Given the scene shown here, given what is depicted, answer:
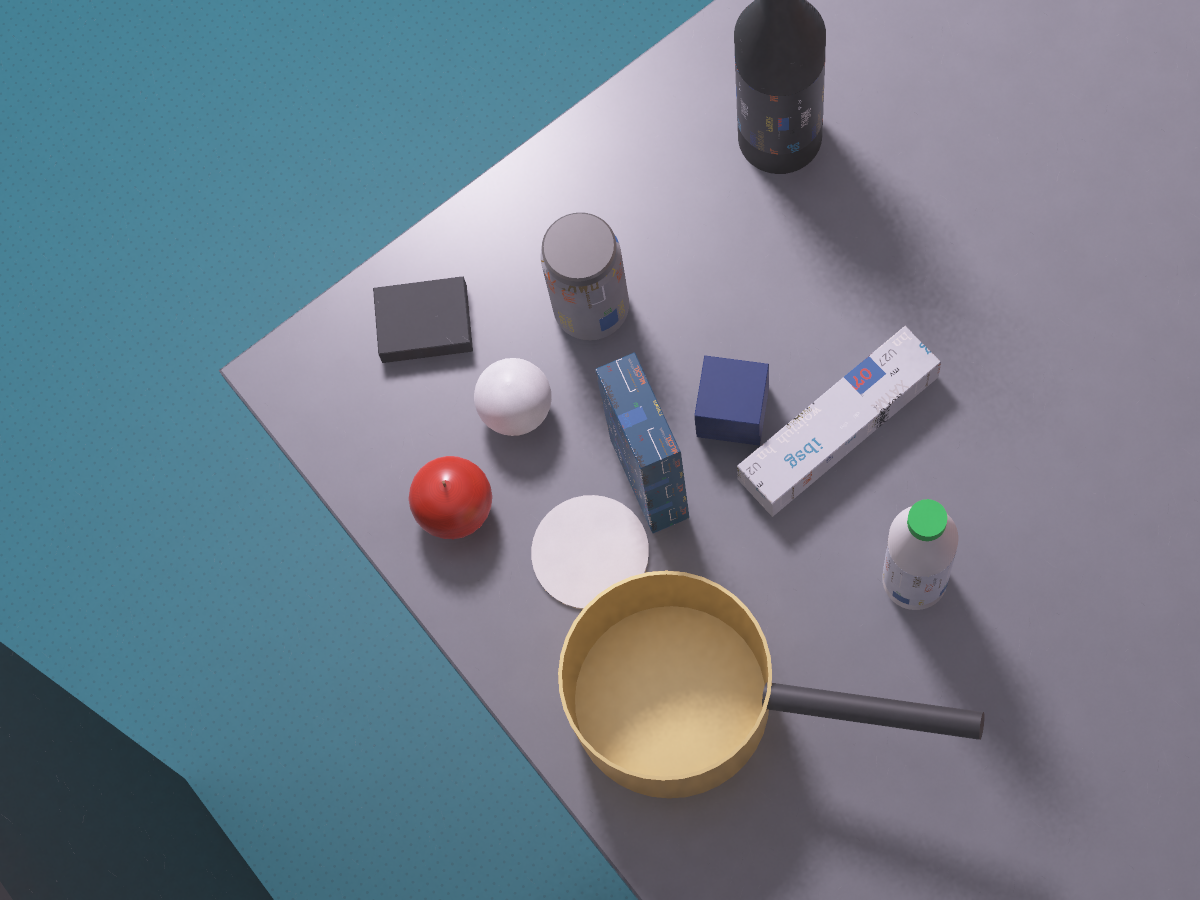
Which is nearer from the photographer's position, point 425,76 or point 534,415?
point 534,415

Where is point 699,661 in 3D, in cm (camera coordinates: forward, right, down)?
(190.0, 8.3, 17.7)

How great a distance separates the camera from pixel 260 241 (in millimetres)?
3098

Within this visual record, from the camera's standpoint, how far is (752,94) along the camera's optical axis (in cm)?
191.5

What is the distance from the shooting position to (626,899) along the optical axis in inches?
109.31

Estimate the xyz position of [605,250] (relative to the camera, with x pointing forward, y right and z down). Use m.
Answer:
(1.884, 0.005, -0.165)

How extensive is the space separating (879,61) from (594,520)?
50.3cm

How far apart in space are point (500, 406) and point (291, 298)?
1.200 m

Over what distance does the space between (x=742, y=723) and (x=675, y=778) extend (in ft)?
0.399

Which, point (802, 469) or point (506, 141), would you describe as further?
point (506, 141)

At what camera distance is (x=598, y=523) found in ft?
6.381

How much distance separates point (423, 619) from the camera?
193.4 centimetres

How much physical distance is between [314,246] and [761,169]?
3.854 feet

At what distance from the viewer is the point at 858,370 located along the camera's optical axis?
1.936 metres

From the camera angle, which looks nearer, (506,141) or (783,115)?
(783,115)

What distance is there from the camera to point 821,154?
2.045 m

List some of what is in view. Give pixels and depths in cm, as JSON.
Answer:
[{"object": "jar", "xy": [585, 276], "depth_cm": 187.8}, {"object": "bottle", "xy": [919, 555], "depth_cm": 177.6}]

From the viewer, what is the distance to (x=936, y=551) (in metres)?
1.773
